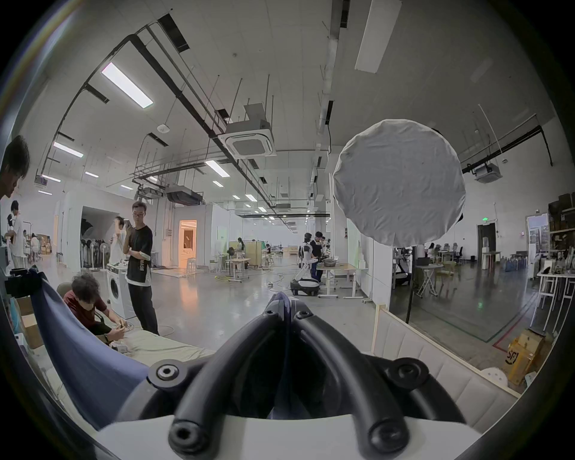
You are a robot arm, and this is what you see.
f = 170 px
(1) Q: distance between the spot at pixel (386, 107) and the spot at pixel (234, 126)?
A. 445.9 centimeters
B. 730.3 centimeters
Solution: A
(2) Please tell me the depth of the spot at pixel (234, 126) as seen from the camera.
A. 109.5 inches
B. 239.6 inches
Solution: A
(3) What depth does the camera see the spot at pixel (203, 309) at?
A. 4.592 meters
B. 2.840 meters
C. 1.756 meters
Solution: B
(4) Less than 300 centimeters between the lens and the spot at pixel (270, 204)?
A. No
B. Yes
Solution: A
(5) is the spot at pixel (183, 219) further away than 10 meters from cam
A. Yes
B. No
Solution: B
